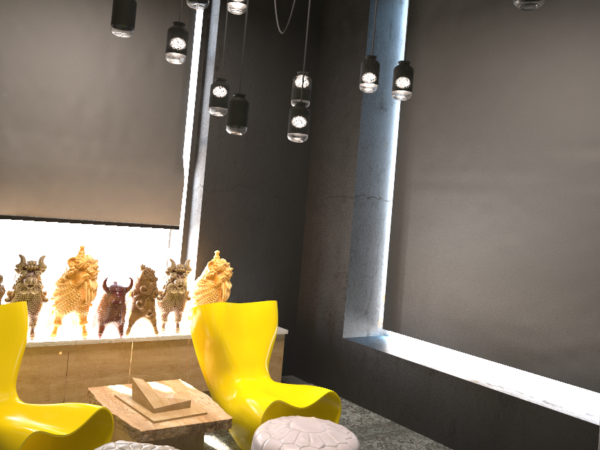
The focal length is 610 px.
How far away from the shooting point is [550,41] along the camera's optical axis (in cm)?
432

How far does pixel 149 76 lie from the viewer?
5.05 meters

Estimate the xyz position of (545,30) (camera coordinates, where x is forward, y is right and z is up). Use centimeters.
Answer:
(435, 176, 140)

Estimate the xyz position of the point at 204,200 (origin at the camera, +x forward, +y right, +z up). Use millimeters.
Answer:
(5193, -821, 207)

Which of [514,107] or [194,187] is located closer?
[514,107]

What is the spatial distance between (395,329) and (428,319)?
40cm

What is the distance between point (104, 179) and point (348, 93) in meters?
2.24

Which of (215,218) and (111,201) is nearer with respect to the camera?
(111,201)

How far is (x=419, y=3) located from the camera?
536 centimetres

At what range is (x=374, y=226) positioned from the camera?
544cm

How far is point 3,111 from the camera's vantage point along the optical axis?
14.4 ft

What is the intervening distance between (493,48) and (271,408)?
3.17 metres

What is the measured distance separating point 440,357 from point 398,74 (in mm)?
2371

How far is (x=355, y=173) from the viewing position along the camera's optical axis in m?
5.28

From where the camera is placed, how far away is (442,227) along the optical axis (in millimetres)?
5031

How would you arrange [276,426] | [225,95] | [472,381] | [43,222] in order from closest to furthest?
[276,426] < [225,95] < [472,381] < [43,222]

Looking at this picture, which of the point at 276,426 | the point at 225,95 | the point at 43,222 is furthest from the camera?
the point at 43,222

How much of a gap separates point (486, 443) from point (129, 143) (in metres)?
3.48

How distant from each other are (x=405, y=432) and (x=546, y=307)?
1358mm

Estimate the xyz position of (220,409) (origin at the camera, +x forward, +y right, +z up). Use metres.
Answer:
(3.76, -0.49, -1.12)

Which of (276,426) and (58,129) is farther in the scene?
(58,129)

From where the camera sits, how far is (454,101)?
4984 millimetres

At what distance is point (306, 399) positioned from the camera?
12.7 feet
